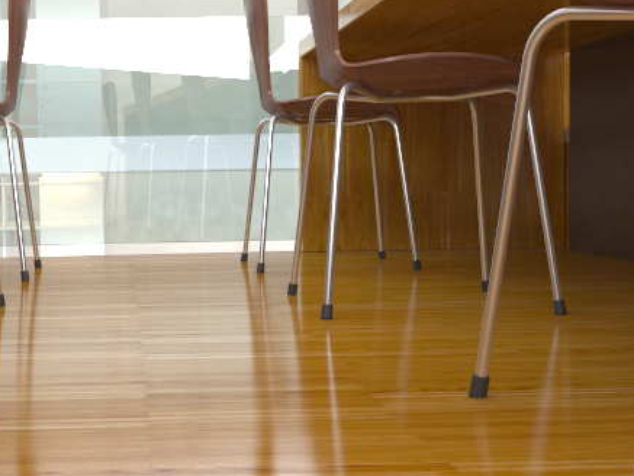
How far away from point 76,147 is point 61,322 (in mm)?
1756

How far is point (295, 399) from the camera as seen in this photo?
127cm

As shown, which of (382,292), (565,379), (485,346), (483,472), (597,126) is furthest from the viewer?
(597,126)

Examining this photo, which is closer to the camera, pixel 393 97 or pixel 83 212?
pixel 393 97

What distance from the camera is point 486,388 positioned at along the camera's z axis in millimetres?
1282

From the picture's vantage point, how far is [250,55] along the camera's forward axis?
373cm

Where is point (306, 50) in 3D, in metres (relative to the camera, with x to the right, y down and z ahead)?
(-0.03, -0.52, 3.58)

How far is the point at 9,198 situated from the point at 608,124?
5.34 ft

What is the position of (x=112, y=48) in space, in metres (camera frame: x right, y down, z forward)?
(-0.58, -0.54, 3.64)

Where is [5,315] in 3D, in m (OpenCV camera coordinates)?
(-0.51, 0.13, 2.05)

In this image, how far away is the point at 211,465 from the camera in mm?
978

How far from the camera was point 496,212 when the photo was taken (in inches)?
150

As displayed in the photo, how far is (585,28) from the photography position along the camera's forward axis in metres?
3.16

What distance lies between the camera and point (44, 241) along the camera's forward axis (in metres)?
3.62

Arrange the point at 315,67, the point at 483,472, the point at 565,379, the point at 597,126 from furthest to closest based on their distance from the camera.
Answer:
the point at 315,67 → the point at 597,126 → the point at 565,379 → the point at 483,472

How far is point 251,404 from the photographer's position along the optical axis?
4.08ft

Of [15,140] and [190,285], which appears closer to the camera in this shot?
[190,285]

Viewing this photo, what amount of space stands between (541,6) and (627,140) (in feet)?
2.22

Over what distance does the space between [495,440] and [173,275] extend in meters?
1.88

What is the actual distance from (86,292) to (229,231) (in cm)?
129

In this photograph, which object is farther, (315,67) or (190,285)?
(315,67)

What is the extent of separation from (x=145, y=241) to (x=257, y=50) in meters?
0.84

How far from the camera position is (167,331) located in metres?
1.83
